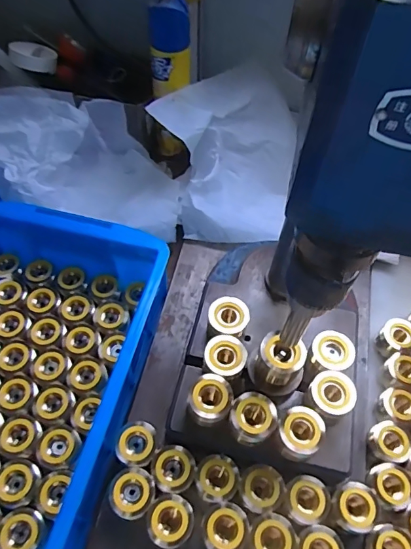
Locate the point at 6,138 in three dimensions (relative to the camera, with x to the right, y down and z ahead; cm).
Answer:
(-27.0, -18.4, 59.2)

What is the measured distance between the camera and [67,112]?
581mm

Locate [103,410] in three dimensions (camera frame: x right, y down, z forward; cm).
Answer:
(-8.8, 11.7, 37.2)

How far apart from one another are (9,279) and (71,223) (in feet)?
0.369

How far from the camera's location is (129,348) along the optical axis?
0.405m

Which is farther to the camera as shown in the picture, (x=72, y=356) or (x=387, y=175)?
(x=72, y=356)

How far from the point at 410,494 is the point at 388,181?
0.369 metres

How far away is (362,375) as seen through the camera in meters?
0.487

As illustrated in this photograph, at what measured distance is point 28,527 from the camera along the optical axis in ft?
1.264

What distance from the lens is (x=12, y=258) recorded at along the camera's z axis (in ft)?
1.783

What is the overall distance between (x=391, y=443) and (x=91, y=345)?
33.5cm

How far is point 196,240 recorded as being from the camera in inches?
22.85

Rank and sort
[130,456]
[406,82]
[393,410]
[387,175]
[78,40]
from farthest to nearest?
[78,40], [393,410], [130,456], [387,175], [406,82]

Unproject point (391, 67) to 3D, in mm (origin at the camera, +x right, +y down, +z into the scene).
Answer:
(53, -59, 124)

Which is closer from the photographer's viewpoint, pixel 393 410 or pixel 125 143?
pixel 393 410

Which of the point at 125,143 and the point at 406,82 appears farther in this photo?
the point at 125,143

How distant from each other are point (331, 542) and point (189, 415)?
0.162 metres

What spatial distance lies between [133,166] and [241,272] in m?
0.280

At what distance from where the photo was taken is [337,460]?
1.290ft

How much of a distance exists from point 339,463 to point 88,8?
0.651 metres

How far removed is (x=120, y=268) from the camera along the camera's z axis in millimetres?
547

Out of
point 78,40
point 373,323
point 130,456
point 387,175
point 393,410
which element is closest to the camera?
point 387,175

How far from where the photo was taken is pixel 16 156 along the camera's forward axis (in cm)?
58.3
